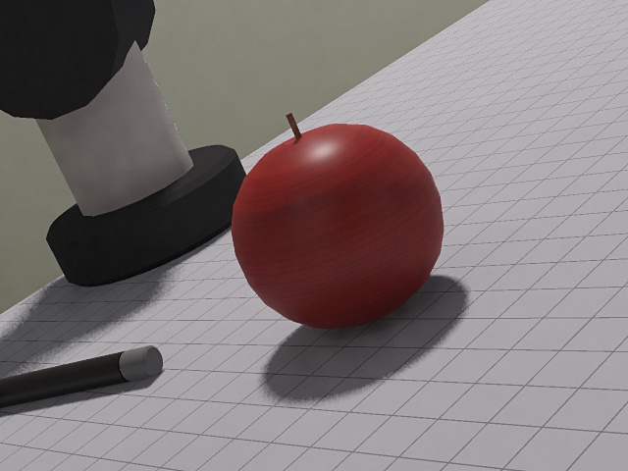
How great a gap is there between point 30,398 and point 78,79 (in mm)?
193

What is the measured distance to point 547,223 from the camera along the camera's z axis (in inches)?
19.87

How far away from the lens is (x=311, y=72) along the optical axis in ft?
10.88

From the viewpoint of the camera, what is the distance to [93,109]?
68.8cm

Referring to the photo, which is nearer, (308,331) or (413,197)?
(413,197)

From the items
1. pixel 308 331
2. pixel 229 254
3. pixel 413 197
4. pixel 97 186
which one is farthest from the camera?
pixel 97 186

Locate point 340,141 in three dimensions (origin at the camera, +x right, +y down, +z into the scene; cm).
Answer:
(1.0, -3.5, 45.8)

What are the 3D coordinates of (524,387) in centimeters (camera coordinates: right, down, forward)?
(6.5, 4.7, 38.1)

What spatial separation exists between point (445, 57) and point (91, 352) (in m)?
0.42

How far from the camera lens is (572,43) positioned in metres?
0.78

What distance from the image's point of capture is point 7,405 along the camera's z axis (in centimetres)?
56.7

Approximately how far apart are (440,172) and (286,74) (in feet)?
8.96

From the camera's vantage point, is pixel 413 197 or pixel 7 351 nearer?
pixel 413 197

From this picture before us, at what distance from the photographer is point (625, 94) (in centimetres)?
62.8

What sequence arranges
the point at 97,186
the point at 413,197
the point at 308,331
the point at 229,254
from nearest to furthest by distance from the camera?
the point at 413,197 → the point at 308,331 → the point at 229,254 → the point at 97,186

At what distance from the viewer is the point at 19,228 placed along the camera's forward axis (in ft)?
12.00

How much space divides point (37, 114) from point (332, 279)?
0.949 ft

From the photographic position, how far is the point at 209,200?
2.283ft

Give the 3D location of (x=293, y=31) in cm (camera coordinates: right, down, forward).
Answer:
(-5.4, -54.5, 328.5)

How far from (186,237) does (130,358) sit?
172 mm

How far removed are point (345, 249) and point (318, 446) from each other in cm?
7.7

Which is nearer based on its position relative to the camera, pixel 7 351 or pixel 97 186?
pixel 7 351

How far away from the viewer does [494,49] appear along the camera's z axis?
863 mm
